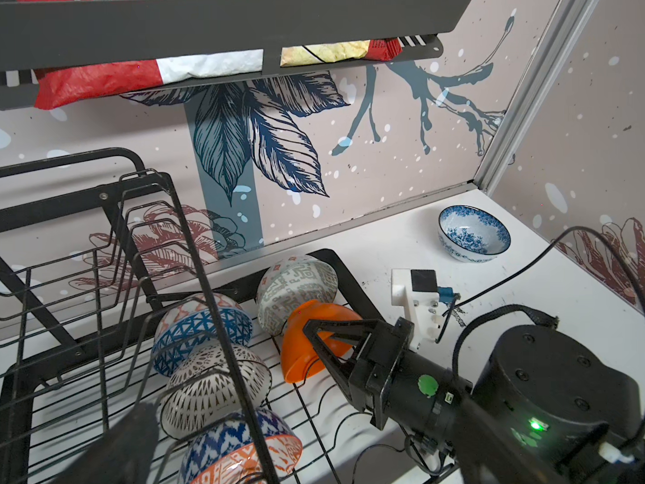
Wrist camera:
- Of the red-orange patterned bowl seen at (237, 464) and the grey-green bowl seen at (292, 286), which would the gripper's fingertips have to travel a shorter distance to reach?
= red-orange patterned bowl
- As the camera sees it, how much left or right, up or down, and forward or back does the grey-green bowl seen at (292, 286) need to travel to get to the blue triangle bowl seen at (198, 332)? Answer in cm. Round it. Positive means right and down and forward.
= -10, 3, -12
- Can you say whether moving the gripper left would take it away from the white black-lattice bowl seen at (213, 389)? Yes or no?
= no
